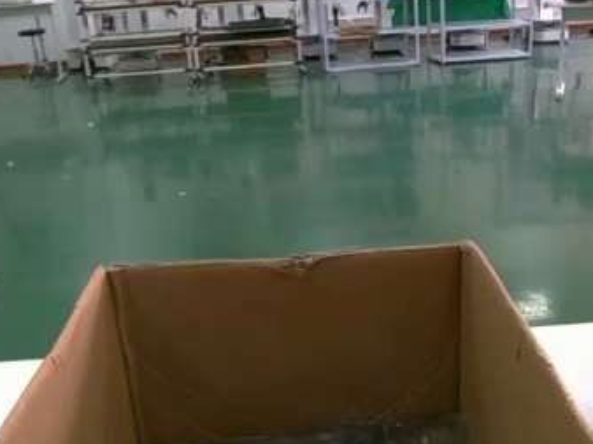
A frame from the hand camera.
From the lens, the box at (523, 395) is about 1 foot away.
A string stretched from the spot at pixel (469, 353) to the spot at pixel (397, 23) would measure 20 feet.
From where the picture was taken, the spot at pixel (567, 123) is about 14 feet away.
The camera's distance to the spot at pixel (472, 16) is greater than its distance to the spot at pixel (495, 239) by 10 feet.
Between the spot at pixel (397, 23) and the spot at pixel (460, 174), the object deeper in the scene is the spot at pixel (397, 23).
